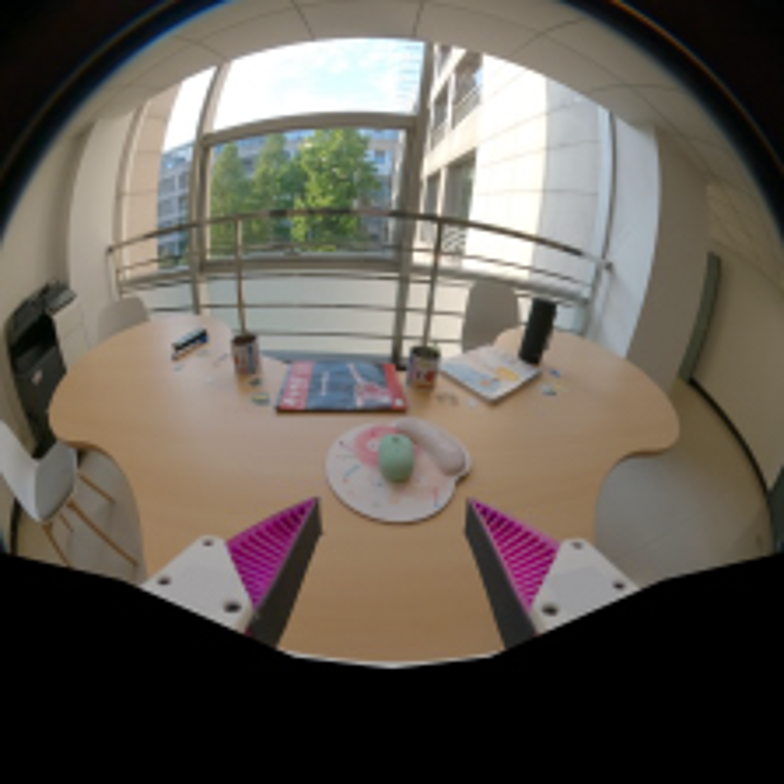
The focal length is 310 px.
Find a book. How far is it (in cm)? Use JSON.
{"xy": [306, 386], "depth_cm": 68.5}
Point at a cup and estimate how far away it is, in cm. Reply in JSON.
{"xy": [243, 348], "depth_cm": 67.3}
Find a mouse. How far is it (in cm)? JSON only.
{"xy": [397, 449], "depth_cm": 49.0}
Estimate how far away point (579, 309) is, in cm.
212.3
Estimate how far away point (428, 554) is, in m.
0.377
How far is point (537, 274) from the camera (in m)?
2.009
